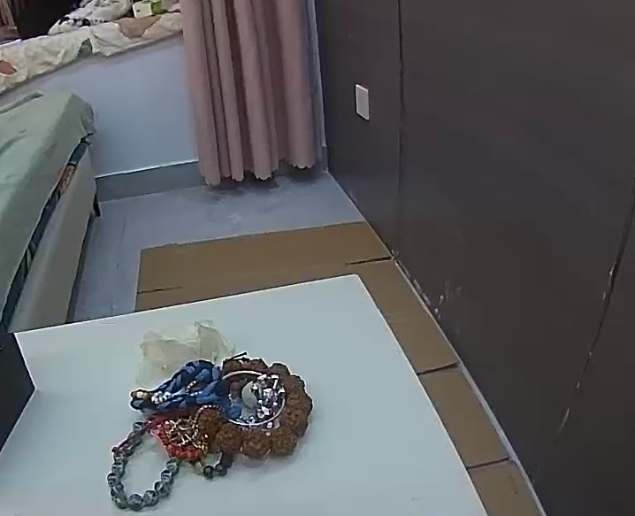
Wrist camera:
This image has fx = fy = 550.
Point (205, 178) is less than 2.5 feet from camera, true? no
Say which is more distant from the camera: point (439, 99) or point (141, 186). point (141, 186)
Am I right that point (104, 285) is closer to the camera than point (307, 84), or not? yes
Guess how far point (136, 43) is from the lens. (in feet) 5.6 feet
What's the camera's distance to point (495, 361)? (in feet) 3.2 feet
